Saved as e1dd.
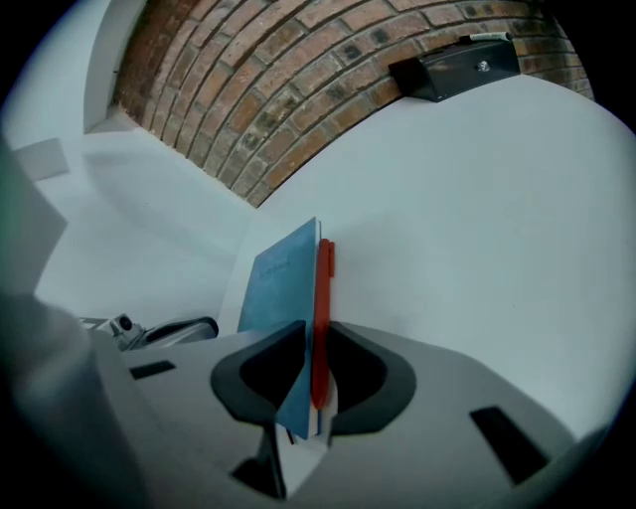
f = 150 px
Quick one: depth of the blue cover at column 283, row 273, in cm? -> 16.1 centimeters
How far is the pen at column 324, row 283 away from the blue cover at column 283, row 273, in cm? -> 5.2 centimeters
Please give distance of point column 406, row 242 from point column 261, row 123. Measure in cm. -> 42.4 centimeters
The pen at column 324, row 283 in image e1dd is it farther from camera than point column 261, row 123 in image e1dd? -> no
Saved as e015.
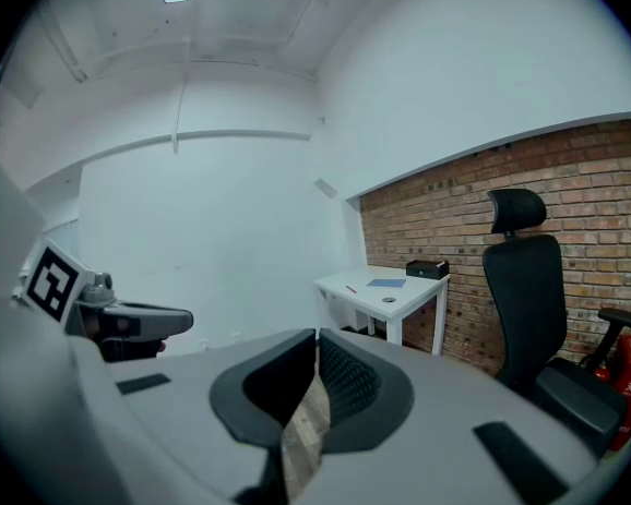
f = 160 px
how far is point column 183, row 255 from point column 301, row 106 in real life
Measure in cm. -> 180.9 centimeters
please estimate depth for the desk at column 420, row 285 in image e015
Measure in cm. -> 81.6 centimeters
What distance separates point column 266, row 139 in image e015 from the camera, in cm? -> 131.7 centimeters
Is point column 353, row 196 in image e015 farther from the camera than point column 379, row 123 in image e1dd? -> yes
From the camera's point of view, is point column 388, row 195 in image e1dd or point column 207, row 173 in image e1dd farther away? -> point column 207, row 173 in image e1dd
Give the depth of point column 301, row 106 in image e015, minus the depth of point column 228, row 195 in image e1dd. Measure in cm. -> 95.7 centimeters
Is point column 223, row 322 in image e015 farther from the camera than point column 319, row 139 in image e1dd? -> yes
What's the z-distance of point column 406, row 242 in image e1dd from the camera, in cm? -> 10.1 centimeters
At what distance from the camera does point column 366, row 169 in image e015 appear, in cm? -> 117.6 centimeters
